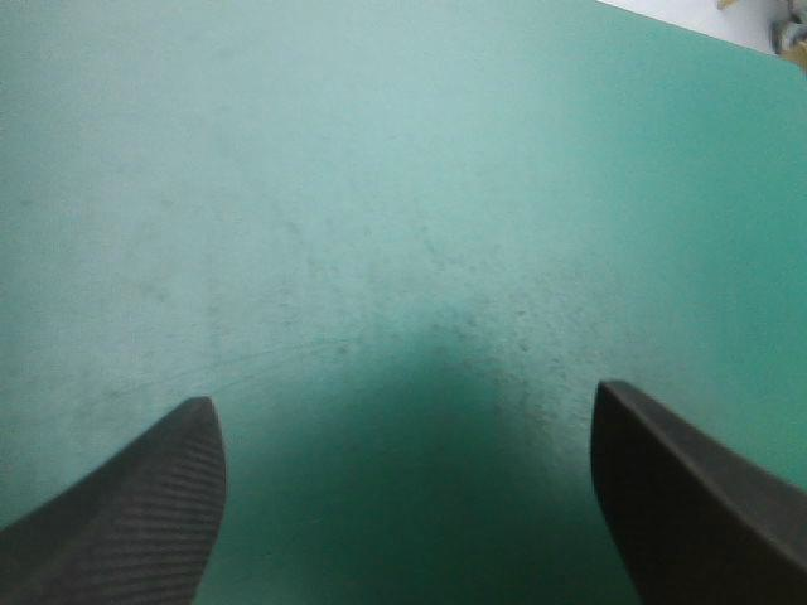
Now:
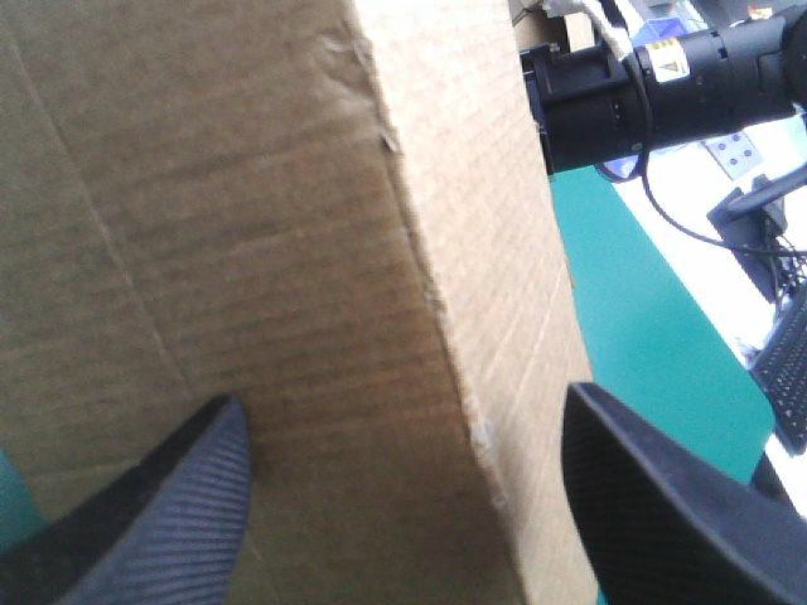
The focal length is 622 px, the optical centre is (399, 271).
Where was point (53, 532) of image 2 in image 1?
on the gripper
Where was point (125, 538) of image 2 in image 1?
on the gripper
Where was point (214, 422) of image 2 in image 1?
on the gripper
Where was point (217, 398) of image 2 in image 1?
on the gripper
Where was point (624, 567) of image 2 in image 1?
on the gripper
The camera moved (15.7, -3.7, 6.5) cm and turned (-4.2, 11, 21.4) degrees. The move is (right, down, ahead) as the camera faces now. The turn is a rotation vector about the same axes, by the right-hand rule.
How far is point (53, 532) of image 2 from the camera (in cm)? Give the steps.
Same point in image 1: it moves with the camera, so can't triangulate
Depth ≈ 7.4 cm
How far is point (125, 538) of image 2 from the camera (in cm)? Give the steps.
Same point in image 1: it moves with the camera, so can't triangulate
Depth ≈ 7.2 cm
